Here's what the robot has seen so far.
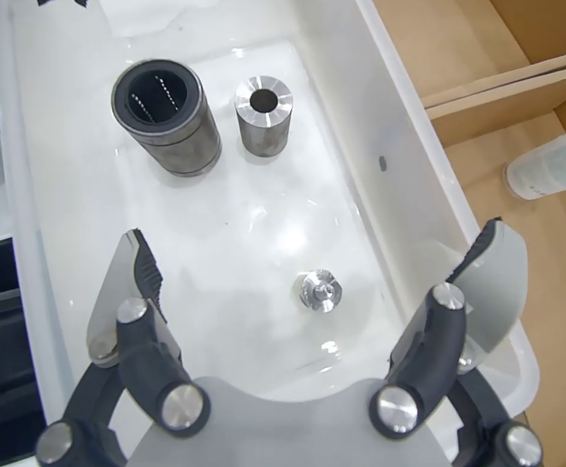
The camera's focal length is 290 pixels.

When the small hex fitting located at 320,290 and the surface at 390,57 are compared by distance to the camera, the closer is the surface at 390,57.
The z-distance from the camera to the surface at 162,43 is 21.5cm.
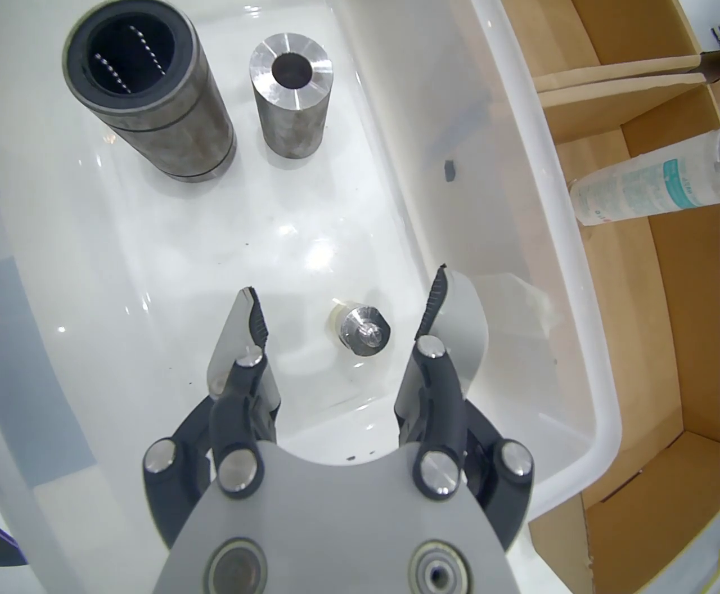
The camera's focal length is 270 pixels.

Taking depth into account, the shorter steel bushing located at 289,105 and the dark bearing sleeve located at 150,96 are 5.5cm apart.
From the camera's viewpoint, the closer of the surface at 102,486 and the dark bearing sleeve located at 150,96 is the dark bearing sleeve located at 150,96.
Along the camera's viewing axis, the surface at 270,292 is 17.1cm out.
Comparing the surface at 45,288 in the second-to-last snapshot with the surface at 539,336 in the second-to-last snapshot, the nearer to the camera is the surface at 45,288 in the second-to-last snapshot.
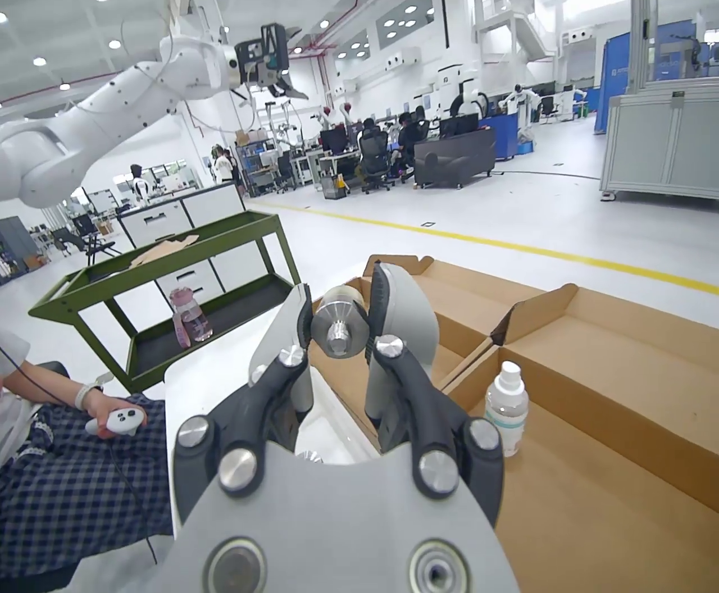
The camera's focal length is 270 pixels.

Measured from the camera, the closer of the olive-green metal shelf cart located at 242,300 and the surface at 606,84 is the olive-green metal shelf cart located at 242,300.
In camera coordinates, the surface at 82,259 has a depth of 385.7cm.
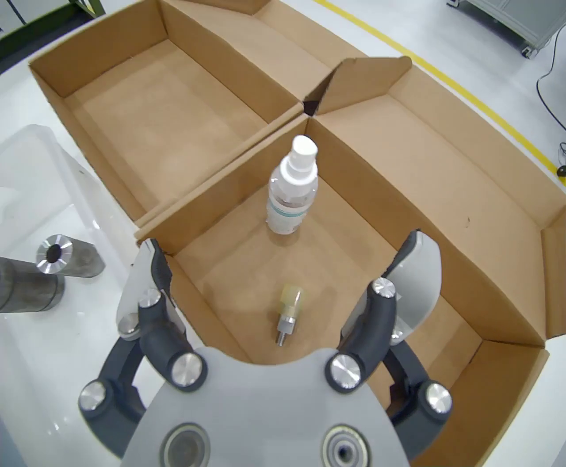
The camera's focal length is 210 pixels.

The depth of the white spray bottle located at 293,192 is 15.6cm.
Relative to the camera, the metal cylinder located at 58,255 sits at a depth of 19.5cm.
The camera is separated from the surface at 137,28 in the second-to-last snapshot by 434.3cm.
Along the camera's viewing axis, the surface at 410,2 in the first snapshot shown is 25.4cm out.
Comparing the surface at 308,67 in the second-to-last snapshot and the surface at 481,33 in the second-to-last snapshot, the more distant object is the surface at 308,67 in the second-to-last snapshot.
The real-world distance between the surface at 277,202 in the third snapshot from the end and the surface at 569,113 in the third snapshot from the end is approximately 18.1cm.
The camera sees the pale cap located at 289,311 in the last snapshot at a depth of 21.4cm.
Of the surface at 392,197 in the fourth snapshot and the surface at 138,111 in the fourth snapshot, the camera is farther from the surface at 138,111 in the fourth snapshot.
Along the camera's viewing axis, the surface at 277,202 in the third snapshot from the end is 17.1cm out.
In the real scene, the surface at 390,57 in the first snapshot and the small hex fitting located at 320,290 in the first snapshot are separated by 15.2cm, point to point.
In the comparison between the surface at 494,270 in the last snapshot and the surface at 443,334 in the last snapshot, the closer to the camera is the surface at 494,270 in the last snapshot.
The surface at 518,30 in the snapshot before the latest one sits 532.6cm from the camera.
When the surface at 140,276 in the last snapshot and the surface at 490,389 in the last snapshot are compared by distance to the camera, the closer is the surface at 140,276 in the last snapshot.
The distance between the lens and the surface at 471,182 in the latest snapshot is 26.8cm.
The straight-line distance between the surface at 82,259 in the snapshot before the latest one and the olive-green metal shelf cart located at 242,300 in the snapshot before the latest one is 442.9cm.
